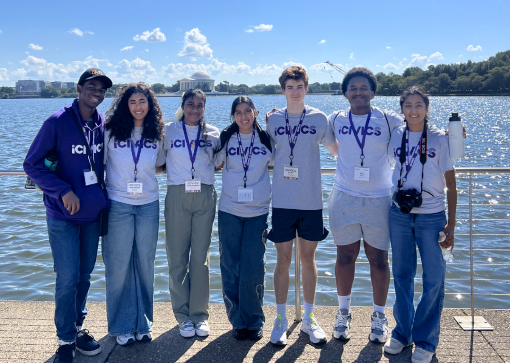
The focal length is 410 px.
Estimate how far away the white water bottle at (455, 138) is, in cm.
268.9
